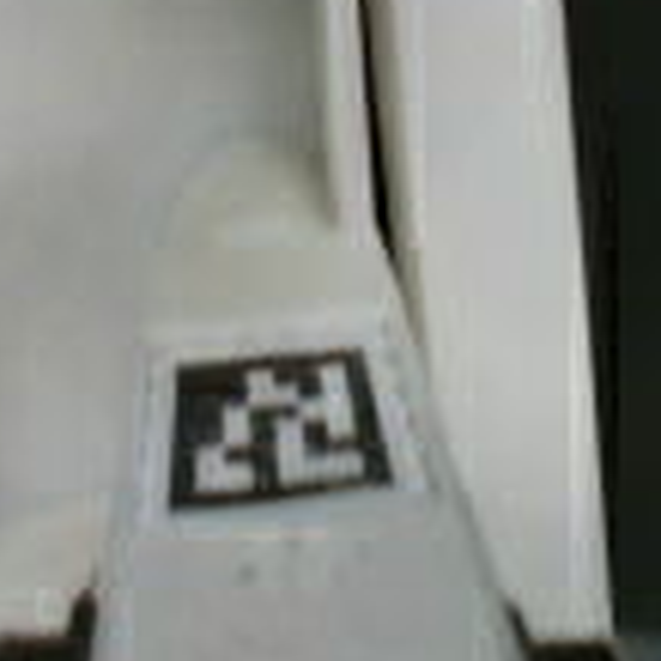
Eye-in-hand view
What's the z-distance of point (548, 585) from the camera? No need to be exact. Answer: 0.13 m
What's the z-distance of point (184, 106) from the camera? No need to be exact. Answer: 0.14 m
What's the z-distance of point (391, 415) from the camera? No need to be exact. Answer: 0.09 m
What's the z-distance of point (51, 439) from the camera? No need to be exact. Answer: 0.15 m
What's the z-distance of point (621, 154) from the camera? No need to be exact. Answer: 0.15 m
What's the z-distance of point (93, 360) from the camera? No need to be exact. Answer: 0.15 m
